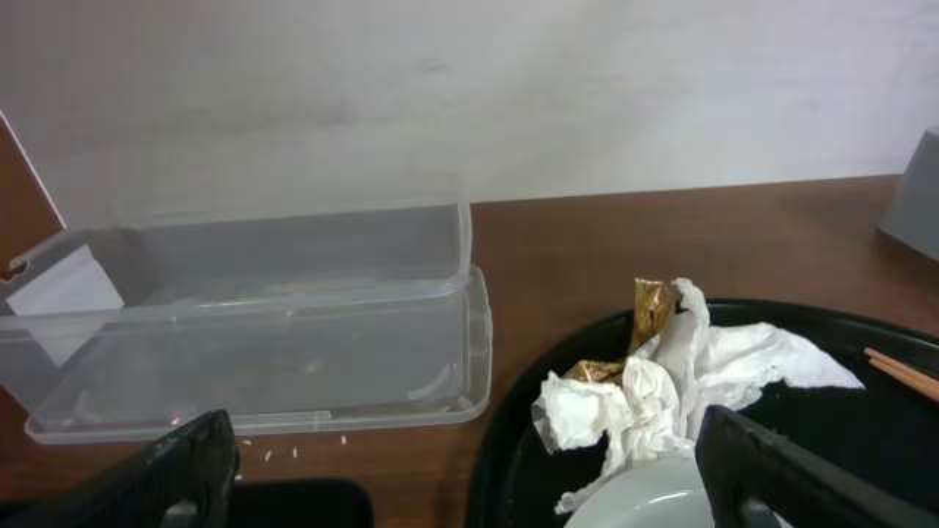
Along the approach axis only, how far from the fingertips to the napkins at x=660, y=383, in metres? Approximately 0.149 m
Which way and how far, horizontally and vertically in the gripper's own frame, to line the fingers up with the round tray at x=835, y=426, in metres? Right 0.221 m, down 0.140 m
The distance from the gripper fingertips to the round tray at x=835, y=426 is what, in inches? Approximately 11.7 in
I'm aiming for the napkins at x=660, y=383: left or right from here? Right
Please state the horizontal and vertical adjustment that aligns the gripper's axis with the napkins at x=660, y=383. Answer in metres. Right 0.112 m, down 0.112 m
